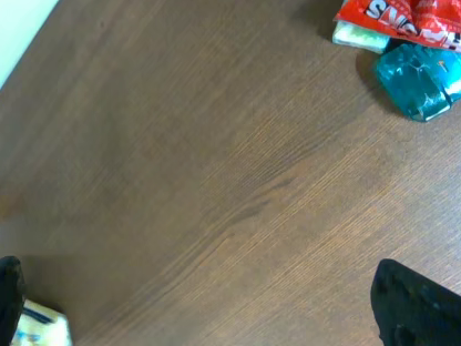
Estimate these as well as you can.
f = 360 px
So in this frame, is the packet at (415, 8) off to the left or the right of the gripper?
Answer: right
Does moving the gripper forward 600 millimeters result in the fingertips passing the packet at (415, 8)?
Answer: yes
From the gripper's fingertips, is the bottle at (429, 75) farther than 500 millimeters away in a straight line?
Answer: no
